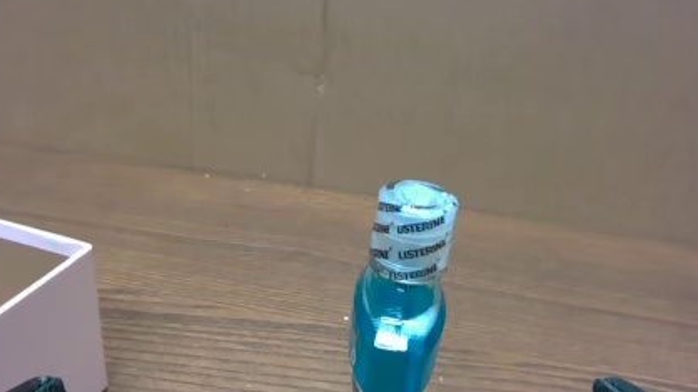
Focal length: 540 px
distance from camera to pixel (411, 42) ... 0.555 metres.
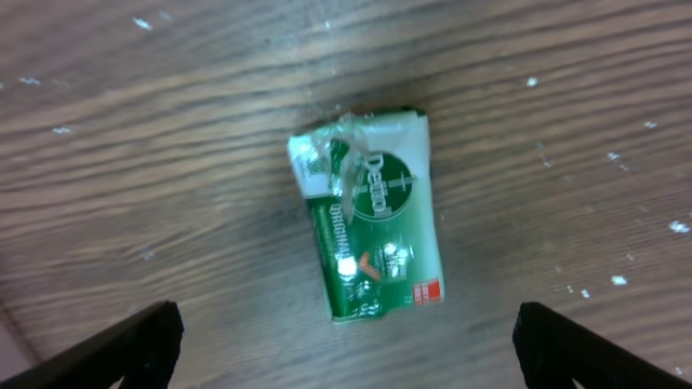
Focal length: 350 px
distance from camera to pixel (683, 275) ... 0.181 metres.
